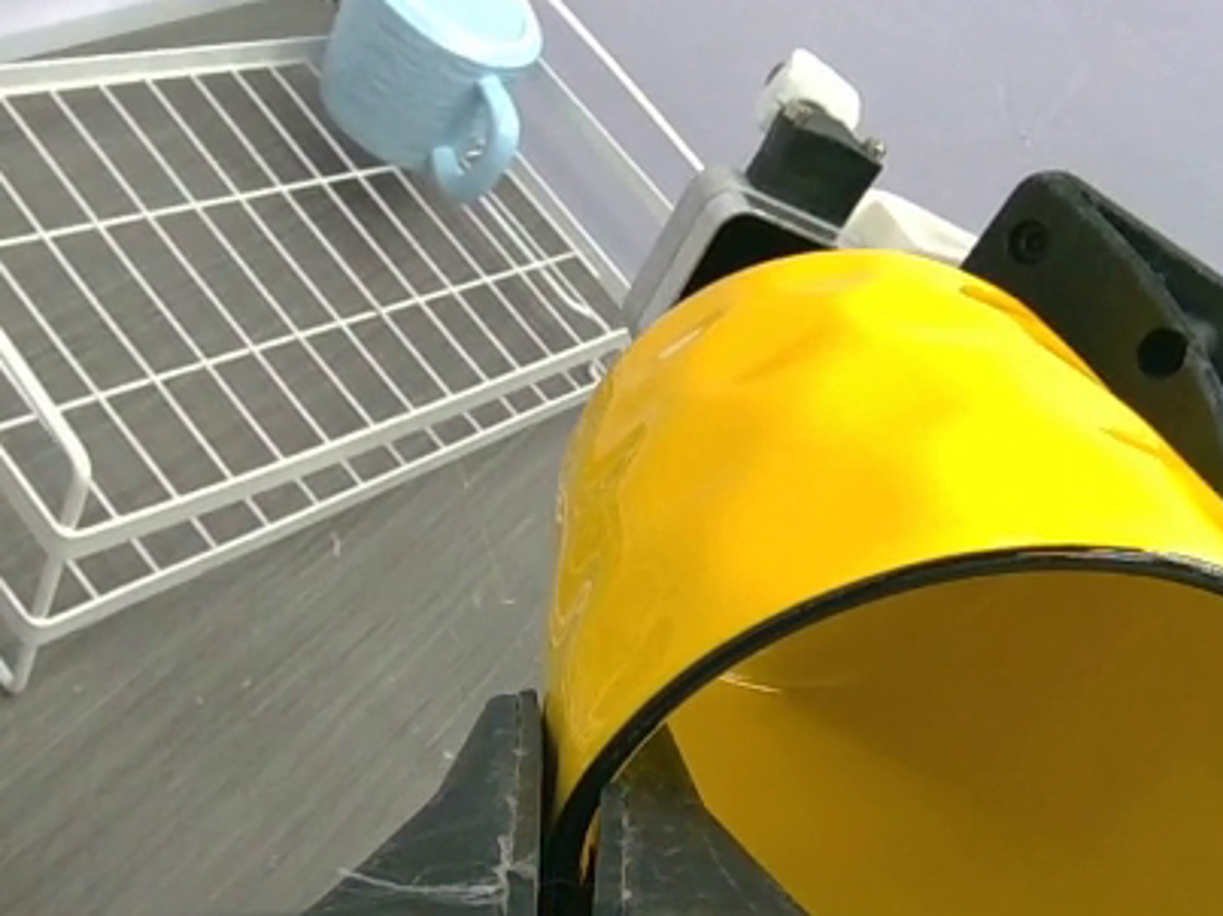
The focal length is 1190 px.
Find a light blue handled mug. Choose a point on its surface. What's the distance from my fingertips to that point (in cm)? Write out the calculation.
Where the fingertips would meet: at (565, 728), depth: about 14.9 cm
Light blue handled mug: at (432, 40), depth: about 59.1 cm
Forward = object depth - fingertip depth = 59.1 - 14.9 = 44.2 cm
Right of the fingertips: about -7.3 cm
Down from the fingertips: about -29.3 cm
Distance = sqrt(forward^2 + right^2 + down^2) = sqrt(44.2^2 + (-7.3)^2 + (-29.3)^2) = 53.5 cm
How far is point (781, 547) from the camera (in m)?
0.108
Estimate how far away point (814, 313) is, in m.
0.135
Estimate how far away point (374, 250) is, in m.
0.675
